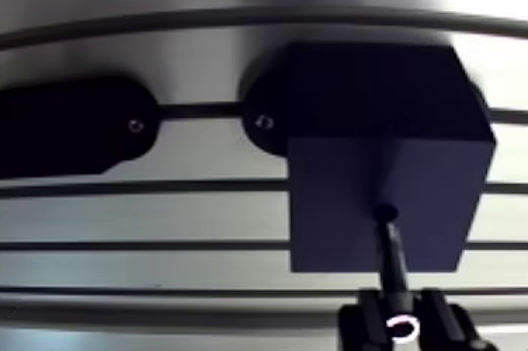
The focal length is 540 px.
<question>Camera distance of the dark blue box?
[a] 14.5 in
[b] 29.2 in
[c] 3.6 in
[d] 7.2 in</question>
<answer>[d] 7.2 in</answer>
